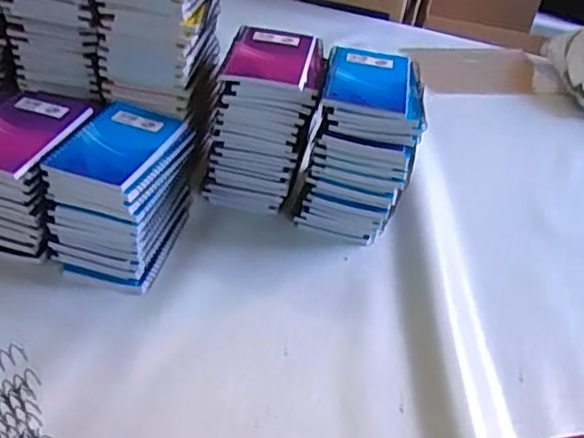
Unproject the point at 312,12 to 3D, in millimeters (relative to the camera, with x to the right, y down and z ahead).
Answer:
(44, -437, 1305)

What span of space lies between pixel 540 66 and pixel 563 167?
40.7cm

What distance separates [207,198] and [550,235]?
1.328 ft

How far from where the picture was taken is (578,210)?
0.776 metres

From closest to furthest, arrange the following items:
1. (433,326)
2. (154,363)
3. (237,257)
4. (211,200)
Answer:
(154,363) < (433,326) < (237,257) < (211,200)

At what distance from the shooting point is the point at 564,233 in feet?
2.399

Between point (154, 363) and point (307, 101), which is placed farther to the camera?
point (307, 101)

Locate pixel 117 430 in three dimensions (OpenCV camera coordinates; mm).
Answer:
(-133, 161, 470)

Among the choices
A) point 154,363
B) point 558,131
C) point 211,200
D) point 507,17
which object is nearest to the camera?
point 154,363

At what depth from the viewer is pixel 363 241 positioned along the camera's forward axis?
0.694 m

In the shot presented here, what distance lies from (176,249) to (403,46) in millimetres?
779

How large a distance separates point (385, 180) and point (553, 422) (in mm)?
272

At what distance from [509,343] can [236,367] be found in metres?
0.263

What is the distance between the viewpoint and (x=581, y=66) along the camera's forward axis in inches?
41.35

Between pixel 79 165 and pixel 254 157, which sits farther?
pixel 254 157

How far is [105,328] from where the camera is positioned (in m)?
0.556

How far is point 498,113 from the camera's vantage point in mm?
1012

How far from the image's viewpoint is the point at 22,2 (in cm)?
64.1

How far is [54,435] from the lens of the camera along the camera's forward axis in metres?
0.459

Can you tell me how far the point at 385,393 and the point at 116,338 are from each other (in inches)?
9.44

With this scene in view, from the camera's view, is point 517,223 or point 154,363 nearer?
point 154,363

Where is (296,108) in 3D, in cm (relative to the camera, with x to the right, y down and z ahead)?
(0.4, -11.3, 63.2)

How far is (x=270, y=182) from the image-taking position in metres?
0.691
